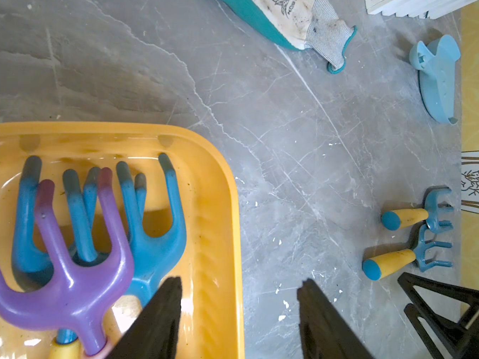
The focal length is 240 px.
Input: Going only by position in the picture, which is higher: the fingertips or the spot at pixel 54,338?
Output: The fingertips
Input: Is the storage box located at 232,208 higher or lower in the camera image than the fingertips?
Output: Higher
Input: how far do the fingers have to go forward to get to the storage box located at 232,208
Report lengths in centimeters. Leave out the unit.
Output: 7.1
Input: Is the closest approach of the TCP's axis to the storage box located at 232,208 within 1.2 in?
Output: Yes
